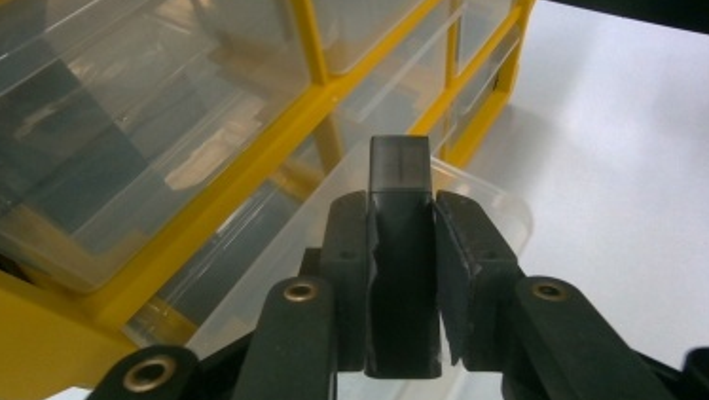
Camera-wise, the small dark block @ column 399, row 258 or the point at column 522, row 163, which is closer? the small dark block @ column 399, row 258
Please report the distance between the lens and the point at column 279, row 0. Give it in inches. about 5.5 in
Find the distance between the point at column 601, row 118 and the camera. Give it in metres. about 0.422 m
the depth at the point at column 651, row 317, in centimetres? about 31.1 cm
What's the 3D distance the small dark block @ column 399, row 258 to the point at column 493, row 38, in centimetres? about 29.9 cm
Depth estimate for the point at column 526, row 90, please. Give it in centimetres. about 45.4 cm
